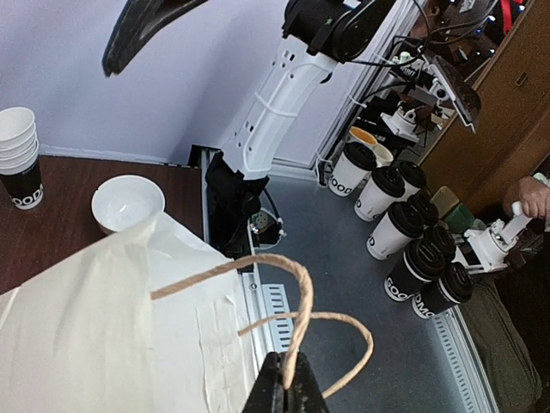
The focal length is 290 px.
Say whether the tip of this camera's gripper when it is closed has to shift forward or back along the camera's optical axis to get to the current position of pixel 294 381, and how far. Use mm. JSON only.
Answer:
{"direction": "back", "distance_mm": 21}

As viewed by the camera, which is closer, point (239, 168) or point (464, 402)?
point (239, 168)

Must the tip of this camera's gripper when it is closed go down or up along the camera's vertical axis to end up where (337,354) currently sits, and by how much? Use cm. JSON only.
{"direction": "down", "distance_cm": 17.1}

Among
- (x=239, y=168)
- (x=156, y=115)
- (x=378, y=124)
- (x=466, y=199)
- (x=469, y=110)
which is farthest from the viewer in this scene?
(x=466, y=199)

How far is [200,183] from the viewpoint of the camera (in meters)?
0.566

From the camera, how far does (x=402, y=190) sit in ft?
2.003

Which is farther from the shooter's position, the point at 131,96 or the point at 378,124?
the point at 378,124

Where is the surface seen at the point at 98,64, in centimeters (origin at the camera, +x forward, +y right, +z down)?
(41.9, -34.7, -28.5)

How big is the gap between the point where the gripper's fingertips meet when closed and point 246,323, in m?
0.335

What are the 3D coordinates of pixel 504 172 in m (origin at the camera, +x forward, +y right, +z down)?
(2.057, 1.999, -0.385)

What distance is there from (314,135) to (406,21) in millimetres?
340

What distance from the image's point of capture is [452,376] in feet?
1.507

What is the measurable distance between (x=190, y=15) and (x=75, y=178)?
367mm

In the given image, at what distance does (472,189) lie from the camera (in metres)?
2.294

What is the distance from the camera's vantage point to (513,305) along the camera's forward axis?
68.1cm

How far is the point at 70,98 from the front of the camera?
446 millimetres

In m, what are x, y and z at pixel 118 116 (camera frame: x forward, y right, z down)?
(0.515, -0.343, -0.206)

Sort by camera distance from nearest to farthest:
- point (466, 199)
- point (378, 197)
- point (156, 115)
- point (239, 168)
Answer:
1. point (239, 168)
2. point (156, 115)
3. point (378, 197)
4. point (466, 199)

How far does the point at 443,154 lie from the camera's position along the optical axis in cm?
260.9

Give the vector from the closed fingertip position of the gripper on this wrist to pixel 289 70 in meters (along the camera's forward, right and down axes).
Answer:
(0.212, 0.007, -0.219)

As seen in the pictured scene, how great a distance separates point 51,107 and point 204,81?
33.8 centimetres

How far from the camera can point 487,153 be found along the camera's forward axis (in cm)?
214.7

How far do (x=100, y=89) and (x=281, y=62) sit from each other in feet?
1.295

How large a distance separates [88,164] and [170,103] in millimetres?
208

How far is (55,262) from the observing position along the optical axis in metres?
0.343

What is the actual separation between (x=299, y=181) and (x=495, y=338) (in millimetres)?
669

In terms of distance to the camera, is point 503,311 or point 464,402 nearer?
point 464,402
